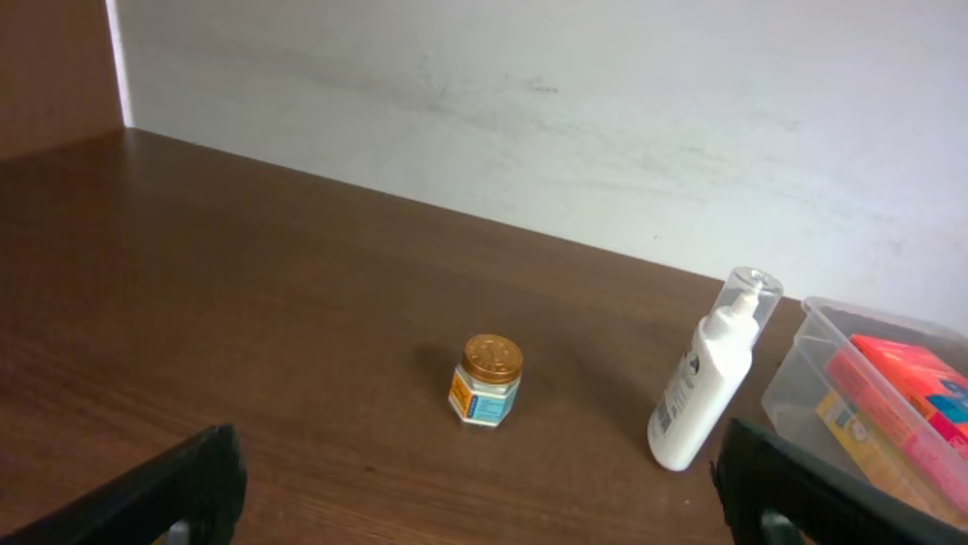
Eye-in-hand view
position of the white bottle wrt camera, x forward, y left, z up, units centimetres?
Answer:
(28.1, -13.1, -5.2)
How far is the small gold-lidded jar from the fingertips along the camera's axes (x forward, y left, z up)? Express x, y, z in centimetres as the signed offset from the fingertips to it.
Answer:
(20.8, -0.1, -3.4)
